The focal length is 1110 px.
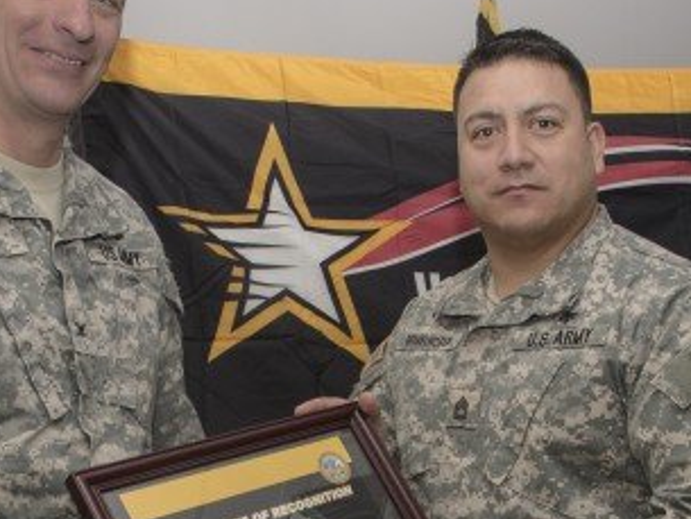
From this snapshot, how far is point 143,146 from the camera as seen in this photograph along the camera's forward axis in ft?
7.93

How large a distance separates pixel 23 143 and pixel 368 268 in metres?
1.33

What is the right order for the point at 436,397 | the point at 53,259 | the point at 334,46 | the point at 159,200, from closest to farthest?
the point at 53,259 < the point at 436,397 < the point at 159,200 < the point at 334,46

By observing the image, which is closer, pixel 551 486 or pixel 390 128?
pixel 551 486

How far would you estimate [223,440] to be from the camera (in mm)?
1355

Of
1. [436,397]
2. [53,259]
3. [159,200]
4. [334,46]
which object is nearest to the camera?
[53,259]

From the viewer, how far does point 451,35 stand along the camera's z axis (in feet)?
11.4

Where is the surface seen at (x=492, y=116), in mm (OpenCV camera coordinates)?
(214, -207, 1635)

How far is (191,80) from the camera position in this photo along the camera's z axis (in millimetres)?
2504

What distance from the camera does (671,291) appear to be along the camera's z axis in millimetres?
1476

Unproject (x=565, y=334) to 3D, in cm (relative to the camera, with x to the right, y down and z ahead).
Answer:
(30, 10, 152)

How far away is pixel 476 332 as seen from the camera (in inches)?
63.8

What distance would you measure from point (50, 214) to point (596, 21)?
2.78 m

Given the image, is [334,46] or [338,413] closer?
[338,413]

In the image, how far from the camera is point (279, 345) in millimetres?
2525

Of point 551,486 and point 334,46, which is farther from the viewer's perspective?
point 334,46

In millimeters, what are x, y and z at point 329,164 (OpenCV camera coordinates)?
(-38, -224, 2637)

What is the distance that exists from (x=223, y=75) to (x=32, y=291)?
1.31 metres

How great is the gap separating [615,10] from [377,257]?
1.68 m

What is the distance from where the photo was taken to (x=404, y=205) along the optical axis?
8.87 ft

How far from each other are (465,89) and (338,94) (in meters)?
1.01

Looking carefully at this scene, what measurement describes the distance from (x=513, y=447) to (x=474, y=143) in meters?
0.45

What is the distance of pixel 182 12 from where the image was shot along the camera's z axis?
3002 mm
